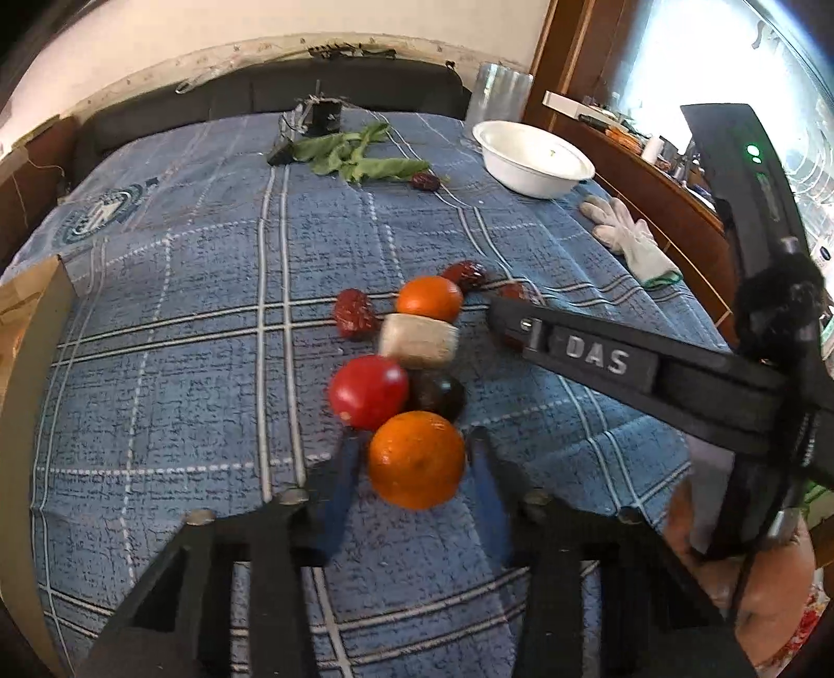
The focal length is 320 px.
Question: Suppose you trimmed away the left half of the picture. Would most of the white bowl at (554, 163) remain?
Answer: yes

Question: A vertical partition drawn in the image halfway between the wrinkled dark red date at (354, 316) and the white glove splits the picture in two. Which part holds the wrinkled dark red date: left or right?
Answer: left

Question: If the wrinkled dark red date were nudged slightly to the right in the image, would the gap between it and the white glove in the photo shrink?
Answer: yes

